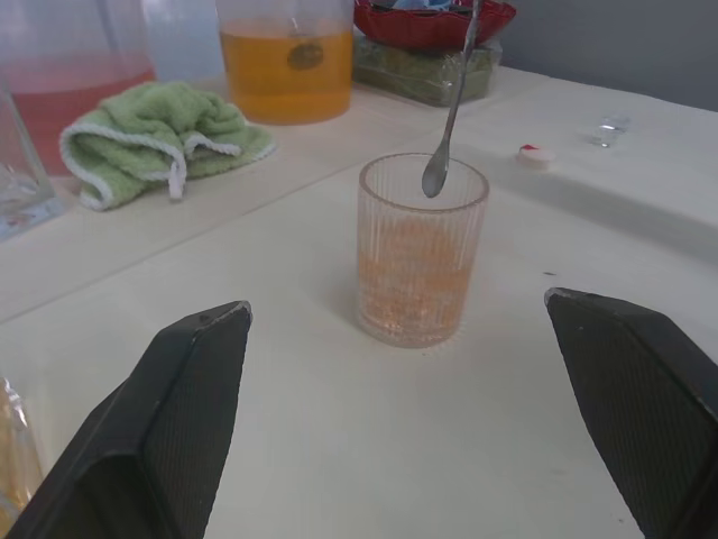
Seen from the camera, of point 624,399 and point 576,204 the further one is point 576,204.
The distance between the lens and point 214,334 is 8 cm.
Seen from the camera, of point 473,449 and point 33,503 the further one is point 473,449.
From where the picture was taken, point 687,376 is about 6 cm away.
Looking through the camera, point 431,299 is about 25 cm away.
distance from point 214,334 to point 33,503 is roughly 3 cm
The distance from point 431,299 to point 687,376 is 19 cm.
